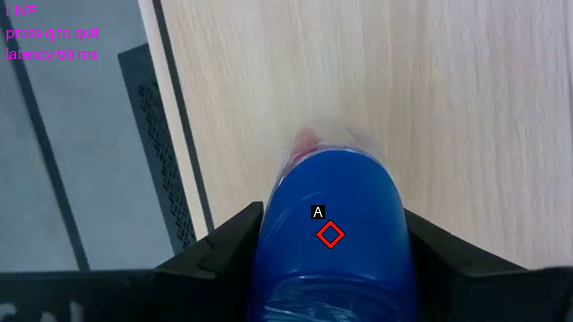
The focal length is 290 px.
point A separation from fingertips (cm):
4.1
